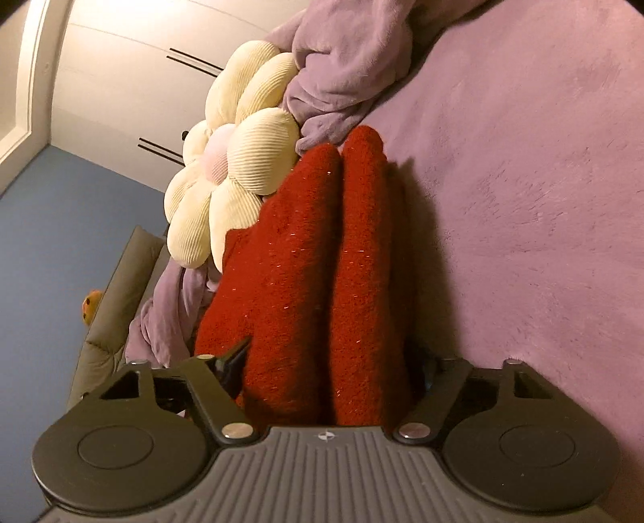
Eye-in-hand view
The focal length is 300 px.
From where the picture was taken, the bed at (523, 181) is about 11.0 centimetres away.
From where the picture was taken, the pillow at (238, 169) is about 46.3 centimetres away.
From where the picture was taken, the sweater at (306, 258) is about 11.8 centimetres away.
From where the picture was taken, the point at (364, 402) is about 9.2 centimetres away.
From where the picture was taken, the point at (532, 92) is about 11.0 centimetres away.
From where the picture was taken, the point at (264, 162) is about 42.1 centimetres away.
